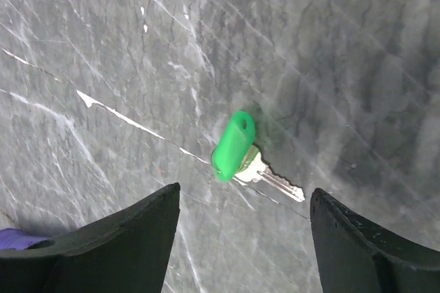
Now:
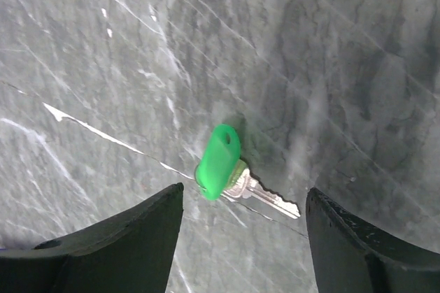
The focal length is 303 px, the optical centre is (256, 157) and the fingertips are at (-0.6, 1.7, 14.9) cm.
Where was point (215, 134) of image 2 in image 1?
[233, 120]
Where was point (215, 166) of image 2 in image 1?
[230, 151]
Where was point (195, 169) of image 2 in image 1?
[211, 154]
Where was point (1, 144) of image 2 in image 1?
[30, 127]
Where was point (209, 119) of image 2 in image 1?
[228, 108]
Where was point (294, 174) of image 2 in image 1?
[302, 160]
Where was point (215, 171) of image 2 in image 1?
[229, 156]
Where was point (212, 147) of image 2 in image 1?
[228, 133]
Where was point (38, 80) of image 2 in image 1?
[74, 68]
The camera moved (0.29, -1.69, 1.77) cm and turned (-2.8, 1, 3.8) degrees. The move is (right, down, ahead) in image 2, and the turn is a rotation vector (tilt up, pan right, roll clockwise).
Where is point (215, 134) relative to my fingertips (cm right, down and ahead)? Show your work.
Same point in image 1: (233, 120)
Lens distortion: small
Without the rotation = (233, 120) rotated by (2.8, -1, -3.8) degrees = (225, 107)
Disparity in y = 107 - 134 = -27 px
Pixels from centre = 107 - 157 = -50 px
Depth = (focal length * move down - pixels from centre * move ahead) / disparity = (303 * (-1.69) - (-50) * 1.77) / (-27) = (-512.07 - (-88.5)) / (-27) = -423.57 / (-27) = 15.7 cm
Right of the camera = (x - centre x) * depth / focal length = (215 - 256) * 15.7 / 303 = -2.1 cm
Down from the camera = (y - centre y) * depth / focal length = (134 - 157) * 15.7 / 303 = -1.2 cm
Offset = (right, down, depth) - fingertips = (-2.1, -1.2, 15.7) - (-0.6, 1.7, 14.9) = (-1.5, -2.9, 0.8) cm
Between the fingers? no
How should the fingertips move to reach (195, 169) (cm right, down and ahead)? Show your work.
Same point in image 1: (211, 154)
Lens distortion: small
Without the rotation = (211, 154) rotated by (2.8, -1, -3.8) degrees = (205, 142)
Disparity in y = 142 - 169 = -27 px
Pixels from centre = 142 - 157 = -15 px
Depth = (focal length * move down - pixels from centre * move ahead) / disparity = (303 * (-1.69) - (-15) * 1.77) / (-27) = (-512.07 - (-26.55)) / (-27) = -485.52 / (-27) = 18.0 cm
Right of the camera = (x - centre x) * depth / focal length = (195 - 256) * 18.0 / 303 = -3.6 cm
Down from the camera = (y - centre y) * depth / focal length = (169 - 157) * 18.0 / 303 = 0.7 cm
Offset = (right, down, depth) - fingertips = (-3.6, 0.7, 18.0) - (-0.6, 1.7, 14.9) = (-3.0, -1.0, 3.1) cm
Between the fingers? no
